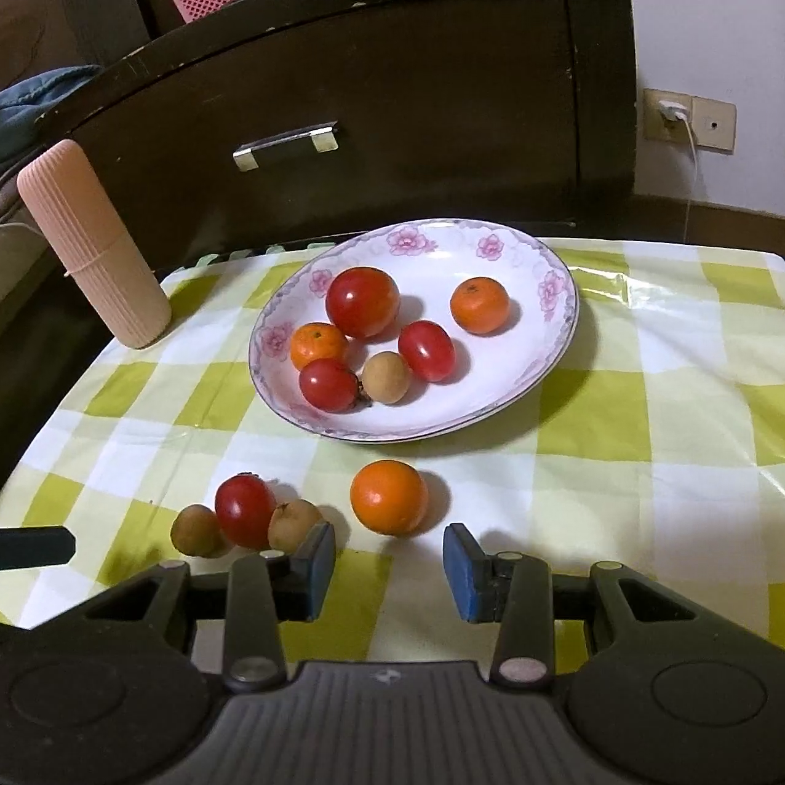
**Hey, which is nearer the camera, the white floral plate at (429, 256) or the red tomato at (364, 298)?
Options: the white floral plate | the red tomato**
the red tomato

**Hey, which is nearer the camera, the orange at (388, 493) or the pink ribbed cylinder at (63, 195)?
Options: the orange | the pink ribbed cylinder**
the orange

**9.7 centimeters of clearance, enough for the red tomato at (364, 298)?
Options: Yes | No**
Yes

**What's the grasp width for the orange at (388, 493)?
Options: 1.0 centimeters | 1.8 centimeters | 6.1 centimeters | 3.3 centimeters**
3.3 centimeters

